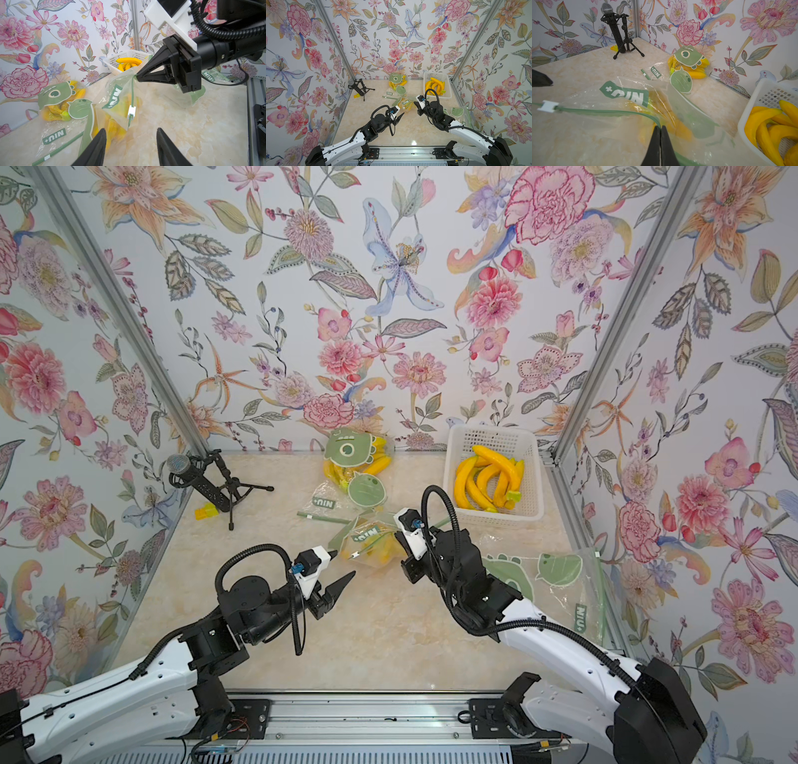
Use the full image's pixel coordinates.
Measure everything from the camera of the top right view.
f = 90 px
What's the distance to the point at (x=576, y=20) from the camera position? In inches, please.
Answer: approx. 19.9 inches
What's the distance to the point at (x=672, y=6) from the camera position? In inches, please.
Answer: approx. 21.0 inches
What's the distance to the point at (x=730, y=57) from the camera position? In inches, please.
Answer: approx. 17.5 inches
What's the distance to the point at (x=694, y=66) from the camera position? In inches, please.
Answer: approx. 18.2 inches
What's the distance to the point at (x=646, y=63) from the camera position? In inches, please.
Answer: approx. 21.5 inches
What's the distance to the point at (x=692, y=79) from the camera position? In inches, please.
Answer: approx. 19.3 inches
